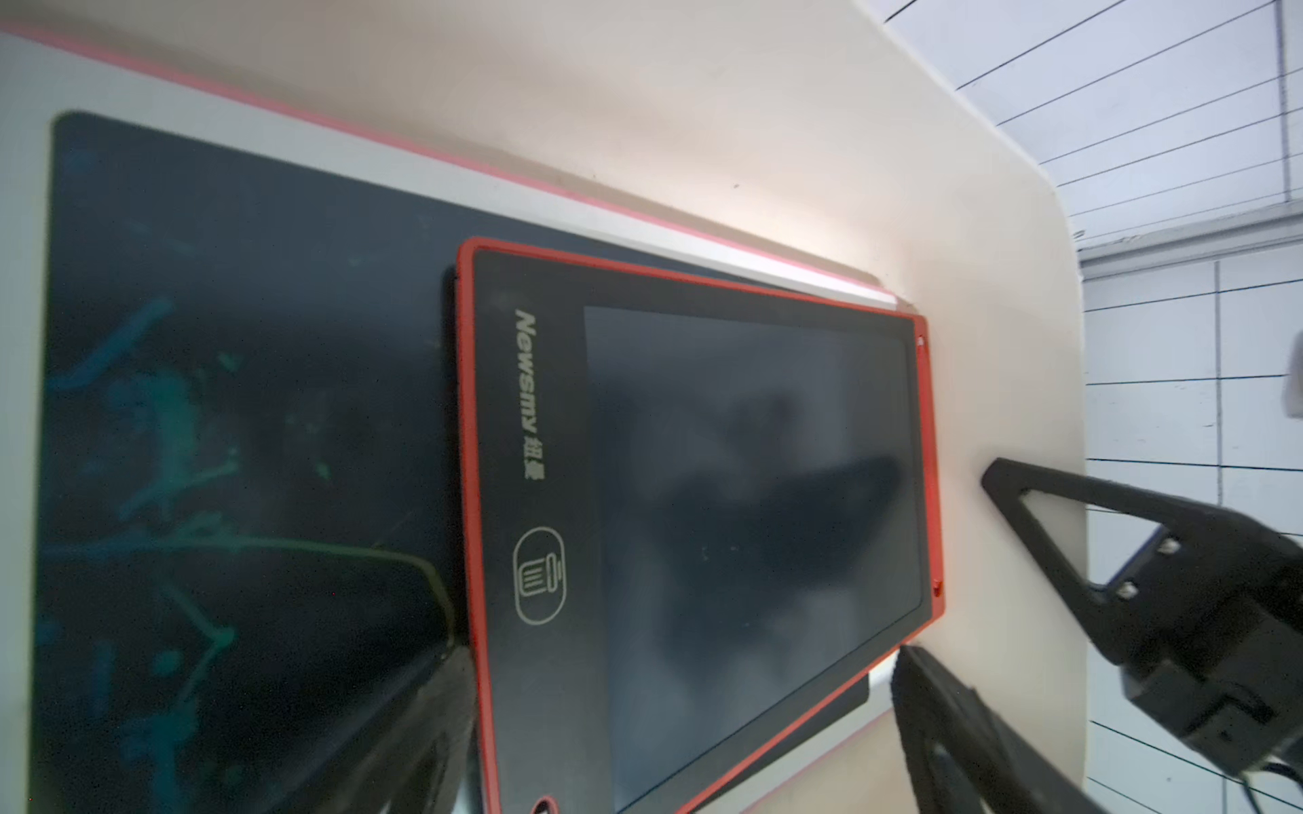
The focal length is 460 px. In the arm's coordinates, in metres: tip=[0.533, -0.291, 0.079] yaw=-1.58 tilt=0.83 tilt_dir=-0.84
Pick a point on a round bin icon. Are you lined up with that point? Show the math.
Round bin icon: at (541, 574)
Spot straight below the gripper: (601, 622)
Gap right in the image ≈ -0.016 m
Gap up in the image ≈ 0.014 m
Image right, in the arm's axes = (cos(yaw), sin(yaw)) = (cos(-1.58), sin(-1.58)) = (-0.009, -1.000)
Image up, in the arm's axes = (-sin(yaw), cos(yaw)) = (1.000, -0.009)
Move = gap right × image right + gap up × image up = -0.016 × (-0.009, -1.000) + 0.014 × (1.000, -0.009) = (0.014, 0.016) m
Goal = tip + move = (0.533, -0.291) + (0.014, 0.016) = (0.547, -0.275) m
Length of the move = √(0.014² + 0.016²) = 0.021 m
Lined up (within 0.02 m)? 0.021 ≥ 0.02, so no
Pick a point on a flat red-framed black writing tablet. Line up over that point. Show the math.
Flat red-framed black writing tablet: at (704, 493)
Spot straight below the gripper: (601, 622)
Gap right in the image ≈ 0.035 m
Gap up in the image ≈ 0.028 m
Image right, in the arm's axes = (cos(yaw), sin(yaw)) = (cos(-1.58), sin(-1.58)) = (-0.009, -1.000)
Image up, in the arm's axes = (-sin(yaw), cos(yaw)) = (1.000, -0.009)
Move = gap right × image right + gap up × image up = 0.035 × (-0.009, -1.000) + 0.028 × (1.000, -0.009) = (0.028, -0.035) m
Goal = tip + move = (0.533, -0.291) + (0.028, -0.035) = (0.561, -0.326) m
Length of the move = √(0.028² + (-0.035)²) = 0.045 m
Lined up already (within 0.02 m)? 0.045 ≥ 0.02, so no
